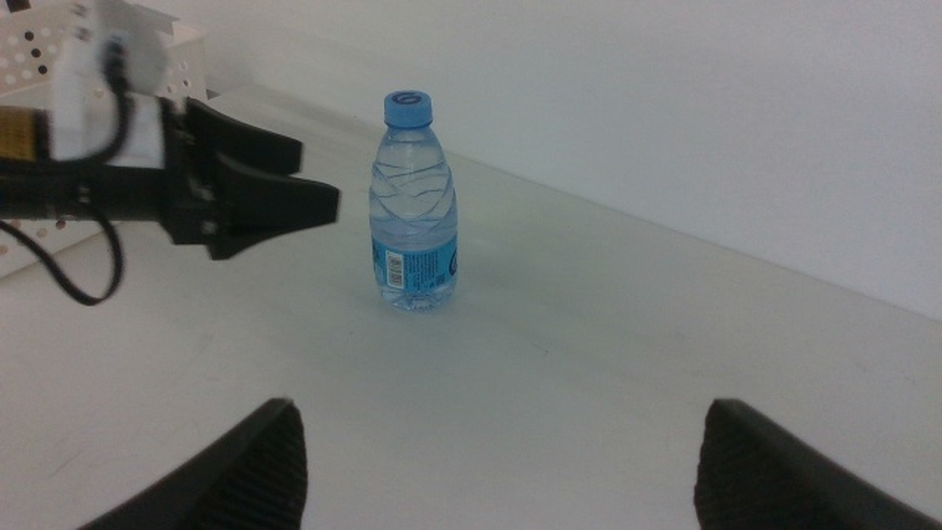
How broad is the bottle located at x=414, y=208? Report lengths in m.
0.061 meters
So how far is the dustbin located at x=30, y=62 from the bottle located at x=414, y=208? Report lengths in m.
0.453 meters
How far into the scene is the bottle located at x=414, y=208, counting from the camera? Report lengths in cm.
45.9 centimeters
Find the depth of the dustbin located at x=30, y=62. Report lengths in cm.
64.1 centimeters
